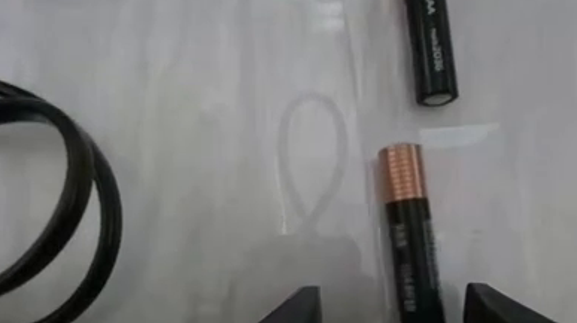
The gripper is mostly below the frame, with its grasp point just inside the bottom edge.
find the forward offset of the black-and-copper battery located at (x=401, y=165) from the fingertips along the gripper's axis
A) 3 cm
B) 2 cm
B) 2 cm
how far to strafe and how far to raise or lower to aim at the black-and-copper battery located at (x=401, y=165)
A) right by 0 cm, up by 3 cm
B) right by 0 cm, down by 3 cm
A) right by 0 cm, up by 3 cm
